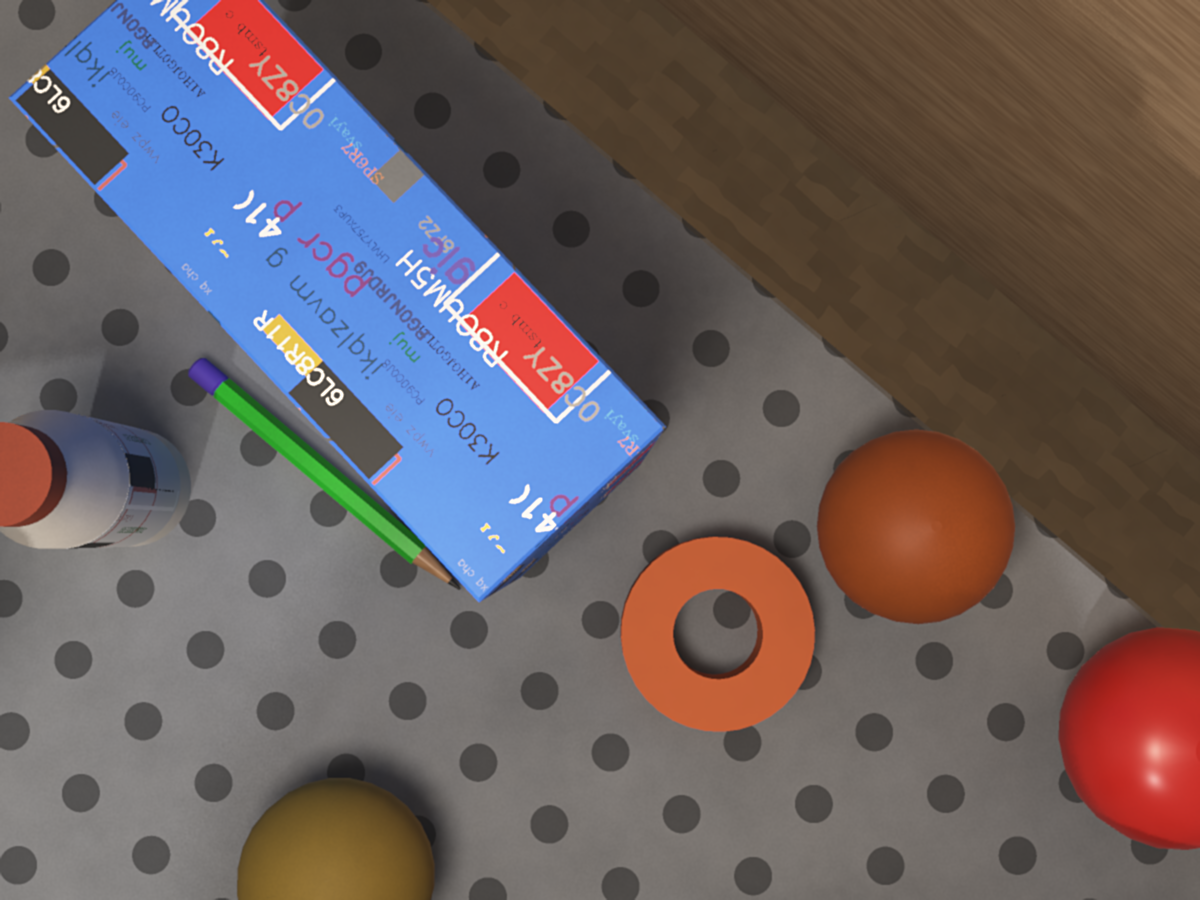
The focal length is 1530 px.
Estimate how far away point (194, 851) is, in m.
0.558
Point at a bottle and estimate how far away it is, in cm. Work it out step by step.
Pixel: (87, 482)
Opposite edges: (95, 418), (95, 547)
Size in the image = 547 − 418 = 129 px
True size ≈ 4.2 cm
Depth = focal length × true size / size in the image = 1530 × 4.2 / 129 = 49.8 cm
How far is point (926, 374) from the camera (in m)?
1.234
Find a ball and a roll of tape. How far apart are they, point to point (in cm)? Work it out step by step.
Ball: at (915, 526), depth ≈ 49.9 cm
Roll of tape: at (769, 655), depth ≈ 54.4 cm
Gap in the image plane ≈ 6.4 cm
Depth gap = 54.4 − 49.9 = 4.5 cm
Straight-line distance = √(gap in the image plane² + depth gap²) = √(6.4² + 4.5²) = 7.8 cm
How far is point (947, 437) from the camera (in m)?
0.523
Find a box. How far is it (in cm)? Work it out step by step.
Pixel: (345, 276)
Opposite edges: (247, 353), (433, 180)
Size in the image = √((433 − 247)² + (353 − 180)²) = 254 px
True size ≈ 6.0 cm
Depth = focal length × true size / size in the image = 1530 × 6.0 / 254 = 36.1 cm
